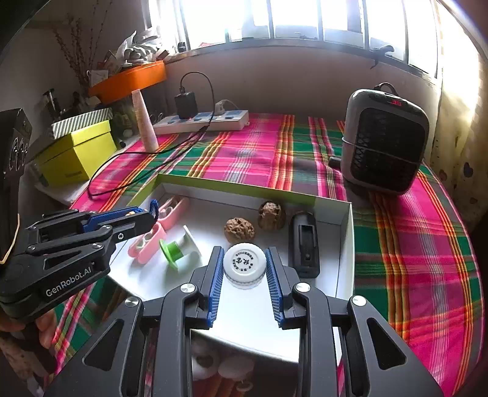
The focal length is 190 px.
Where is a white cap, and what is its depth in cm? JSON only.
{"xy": [244, 264], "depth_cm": 10.8}
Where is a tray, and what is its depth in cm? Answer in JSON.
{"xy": [344, 244], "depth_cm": 15.8}
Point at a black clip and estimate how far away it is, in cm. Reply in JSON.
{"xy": [303, 244], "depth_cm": 15.5}
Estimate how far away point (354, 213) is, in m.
0.197
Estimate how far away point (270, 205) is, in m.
0.181
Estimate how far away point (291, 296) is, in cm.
7.3
